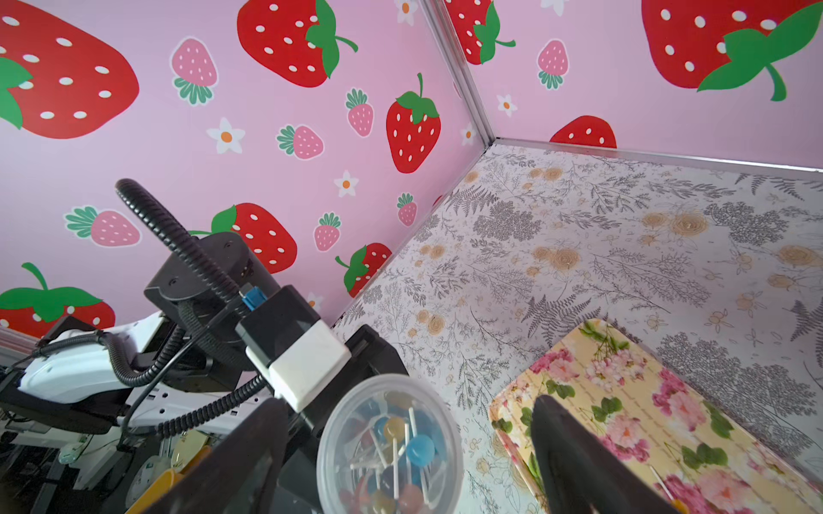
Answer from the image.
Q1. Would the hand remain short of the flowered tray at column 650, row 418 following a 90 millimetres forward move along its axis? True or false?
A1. True.

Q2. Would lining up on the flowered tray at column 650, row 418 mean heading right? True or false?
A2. True.

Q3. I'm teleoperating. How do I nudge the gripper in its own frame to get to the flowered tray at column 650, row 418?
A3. 285 millimetres right; 228 millimetres down; 161 millimetres forward.

